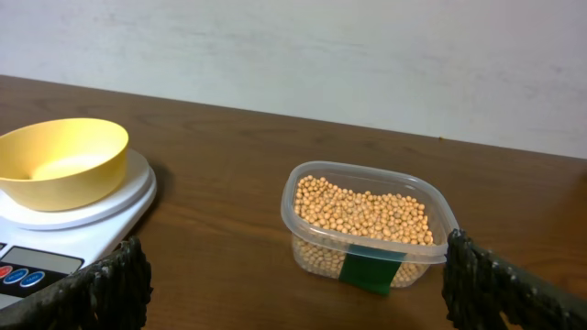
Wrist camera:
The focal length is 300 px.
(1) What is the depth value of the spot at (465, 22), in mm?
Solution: Somewhere near 496mm.
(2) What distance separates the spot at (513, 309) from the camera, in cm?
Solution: I'd estimate 6.2cm.
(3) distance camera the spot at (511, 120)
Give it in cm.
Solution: Around 57.2cm.
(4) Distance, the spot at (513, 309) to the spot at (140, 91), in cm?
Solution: It comes to 68.7cm.
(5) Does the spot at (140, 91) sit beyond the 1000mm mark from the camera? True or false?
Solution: false
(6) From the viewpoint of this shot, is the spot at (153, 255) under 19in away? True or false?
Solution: true
